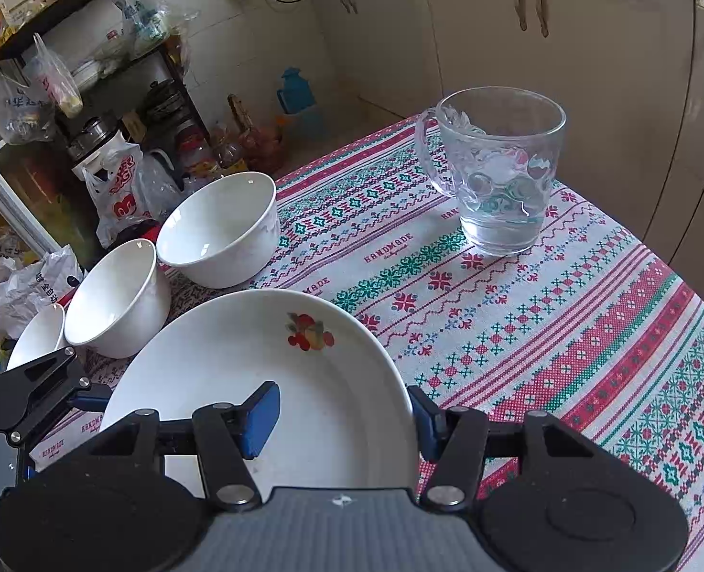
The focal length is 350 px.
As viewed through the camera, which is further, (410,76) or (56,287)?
(410,76)

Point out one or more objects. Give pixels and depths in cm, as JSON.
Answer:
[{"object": "tablecloth", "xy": [545, 316], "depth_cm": 19.6}]

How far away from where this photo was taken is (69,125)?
1.110m

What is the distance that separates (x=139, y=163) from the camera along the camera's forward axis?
1.039 m

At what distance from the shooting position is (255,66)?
4.596 feet

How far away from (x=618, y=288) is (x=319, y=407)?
0.683 ft

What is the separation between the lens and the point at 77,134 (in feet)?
3.197

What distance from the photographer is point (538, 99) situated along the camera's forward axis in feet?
0.608

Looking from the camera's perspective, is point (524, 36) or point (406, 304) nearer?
point (406, 304)

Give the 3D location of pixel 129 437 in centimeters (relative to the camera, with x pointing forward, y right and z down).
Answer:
(7.4, -5.8, 3.9)

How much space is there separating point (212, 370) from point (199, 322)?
2.6 centimetres

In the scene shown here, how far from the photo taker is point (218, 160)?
4.138ft

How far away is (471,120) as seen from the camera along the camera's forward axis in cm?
21.2

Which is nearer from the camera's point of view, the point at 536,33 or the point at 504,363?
the point at 504,363

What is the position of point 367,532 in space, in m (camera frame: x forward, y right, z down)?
(0.046, 0.003, 0.038)

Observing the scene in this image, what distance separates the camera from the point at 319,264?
10.71 inches

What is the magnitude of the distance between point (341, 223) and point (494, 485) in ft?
0.747

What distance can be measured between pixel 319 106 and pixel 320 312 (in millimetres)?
1541
